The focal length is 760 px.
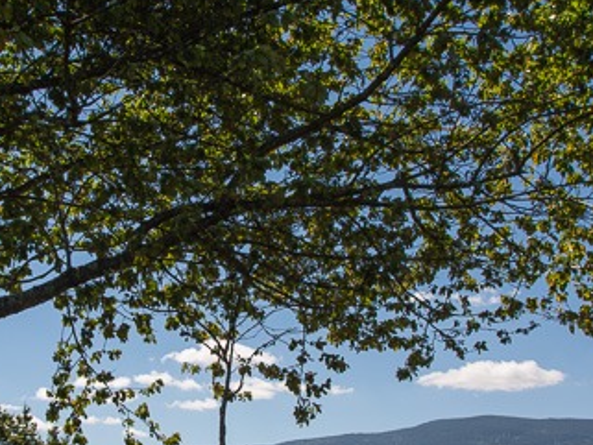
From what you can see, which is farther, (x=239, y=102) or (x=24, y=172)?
(x=24, y=172)

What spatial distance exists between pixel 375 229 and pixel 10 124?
16.0 feet

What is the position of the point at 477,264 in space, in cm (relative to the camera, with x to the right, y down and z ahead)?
(262, 64, 1158)

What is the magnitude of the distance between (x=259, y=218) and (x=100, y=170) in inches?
90.8

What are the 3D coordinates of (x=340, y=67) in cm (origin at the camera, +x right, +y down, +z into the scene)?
(57, -206, 1050)

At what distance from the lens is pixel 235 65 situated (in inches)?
289

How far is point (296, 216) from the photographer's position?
10787 mm

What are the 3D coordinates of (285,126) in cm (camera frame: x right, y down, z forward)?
(-16, -122, 989)

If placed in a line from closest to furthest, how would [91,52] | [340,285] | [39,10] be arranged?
[39,10], [91,52], [340,285]

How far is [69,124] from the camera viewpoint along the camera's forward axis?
8.46 m

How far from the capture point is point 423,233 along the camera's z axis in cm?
1109

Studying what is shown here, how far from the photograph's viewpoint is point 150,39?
323 inches

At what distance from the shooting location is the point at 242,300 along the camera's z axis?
1179cm

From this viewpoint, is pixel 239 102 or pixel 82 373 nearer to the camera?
pixel 239 102

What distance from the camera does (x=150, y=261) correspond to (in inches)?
409

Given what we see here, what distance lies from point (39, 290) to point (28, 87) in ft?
9.86

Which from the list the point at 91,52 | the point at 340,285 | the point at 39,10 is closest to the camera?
the point at 39,10

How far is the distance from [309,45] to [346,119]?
3.60ft

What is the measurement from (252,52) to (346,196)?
3.99 metres

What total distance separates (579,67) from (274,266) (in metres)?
4.80

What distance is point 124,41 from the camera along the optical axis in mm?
8459

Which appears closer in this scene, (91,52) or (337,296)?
(91,52)

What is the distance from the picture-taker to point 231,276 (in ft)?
35.4
